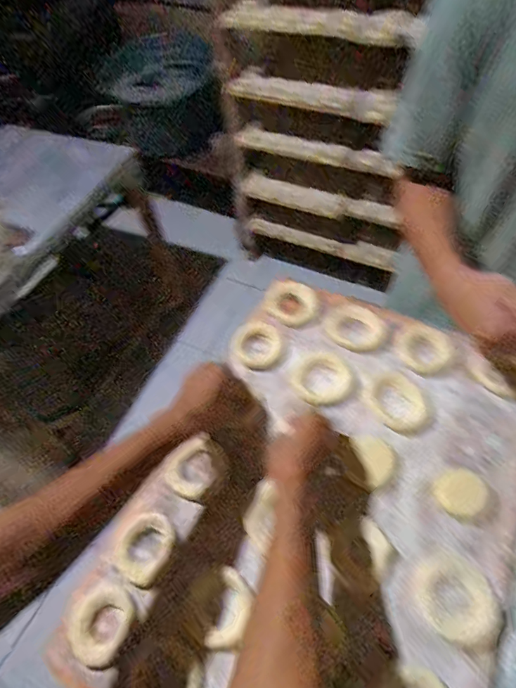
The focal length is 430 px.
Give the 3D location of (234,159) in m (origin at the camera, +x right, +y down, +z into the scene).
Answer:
(-0.075, -0.589, 1.362)

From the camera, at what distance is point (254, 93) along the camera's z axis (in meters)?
1.270

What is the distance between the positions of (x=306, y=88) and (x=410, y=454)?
119.8 cm

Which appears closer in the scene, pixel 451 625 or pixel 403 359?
pixel 451 625

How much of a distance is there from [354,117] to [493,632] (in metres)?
1.353

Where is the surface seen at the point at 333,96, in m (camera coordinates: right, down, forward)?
(0.228, -0.745, 1.285)

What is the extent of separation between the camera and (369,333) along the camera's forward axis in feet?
2.087

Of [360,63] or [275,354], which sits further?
[360,63]

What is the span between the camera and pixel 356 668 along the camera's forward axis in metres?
0.424

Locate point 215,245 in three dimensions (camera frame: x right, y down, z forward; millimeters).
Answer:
(-170, -393, 1709)

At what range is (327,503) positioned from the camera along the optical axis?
1.671 feet

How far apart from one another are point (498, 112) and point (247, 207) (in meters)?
1.118

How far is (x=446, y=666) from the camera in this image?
0.418m

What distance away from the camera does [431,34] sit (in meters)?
0.512

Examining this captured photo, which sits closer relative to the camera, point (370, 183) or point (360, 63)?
point (360, 63)

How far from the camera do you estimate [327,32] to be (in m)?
1.135

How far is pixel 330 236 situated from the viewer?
163.7cm

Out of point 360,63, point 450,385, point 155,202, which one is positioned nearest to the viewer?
point 450,385

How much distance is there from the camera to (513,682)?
0.416 meters

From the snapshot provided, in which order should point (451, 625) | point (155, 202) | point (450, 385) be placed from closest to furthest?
point (451, 625) < point (450, 385) < point (155, 202)

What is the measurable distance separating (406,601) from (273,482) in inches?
7.31

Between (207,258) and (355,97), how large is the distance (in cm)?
78.2

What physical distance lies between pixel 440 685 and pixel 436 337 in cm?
41.4
